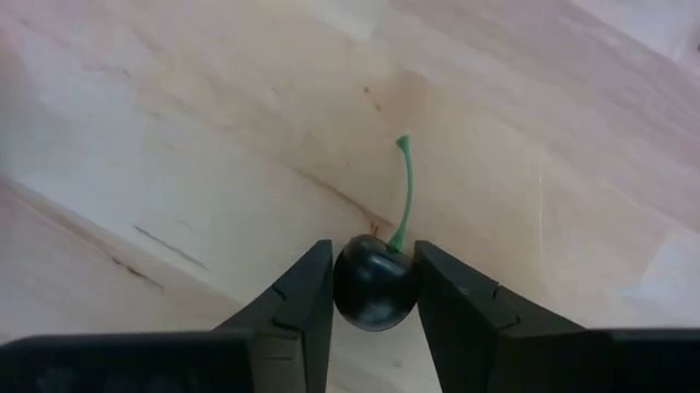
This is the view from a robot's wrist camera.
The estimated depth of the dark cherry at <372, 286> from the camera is 9.0 cm.
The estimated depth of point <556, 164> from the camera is 11.0 cm.
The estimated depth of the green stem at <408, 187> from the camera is 11.0 cm.
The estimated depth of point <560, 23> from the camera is 10.9 cm.
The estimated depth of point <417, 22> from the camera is 10.8 cm.
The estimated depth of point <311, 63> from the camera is 10.9 cm.
